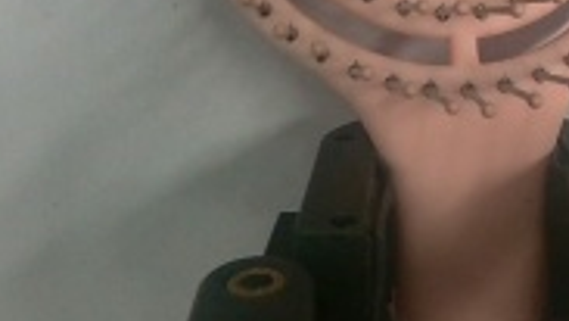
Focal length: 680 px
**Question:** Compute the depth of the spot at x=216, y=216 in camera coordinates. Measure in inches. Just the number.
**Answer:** 4

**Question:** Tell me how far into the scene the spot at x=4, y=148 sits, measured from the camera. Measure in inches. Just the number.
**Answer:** 4

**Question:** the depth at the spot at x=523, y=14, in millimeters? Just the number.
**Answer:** 78

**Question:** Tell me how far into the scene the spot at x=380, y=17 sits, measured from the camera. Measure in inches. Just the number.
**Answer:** 3

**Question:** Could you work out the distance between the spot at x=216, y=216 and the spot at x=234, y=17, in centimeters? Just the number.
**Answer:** 3

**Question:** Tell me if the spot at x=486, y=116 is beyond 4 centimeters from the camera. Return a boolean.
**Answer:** True

